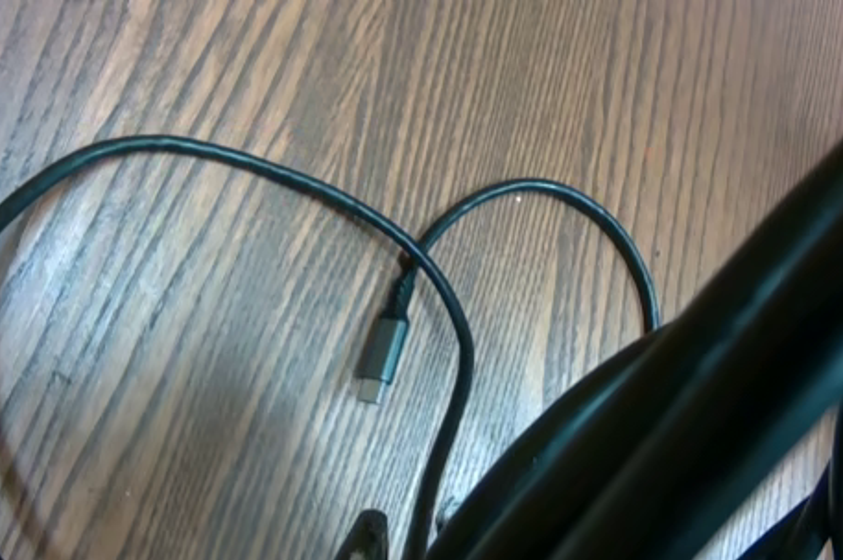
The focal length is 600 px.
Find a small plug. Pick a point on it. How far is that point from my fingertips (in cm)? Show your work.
Where the fingertips would meet: pixel (422, 544), depth ≈ 9.5 cm
Small plug: pixel (386, 338), depth ≈ 19.9 cm
Ahead = object depth - fingertip depth = 19.9 - 9.5 = 10.4 cm
Right of the fingertips ≈ -1.3 cm
Down from the fingertips ≈ -3.2 cm
Straight-line distance = √(ahead² + right² + down²) = √(10.4² + (-1.3)² + (-3.2)²) = 11.0 cm
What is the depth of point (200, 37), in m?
0.182
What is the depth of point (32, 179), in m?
0.160
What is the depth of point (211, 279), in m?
0.179
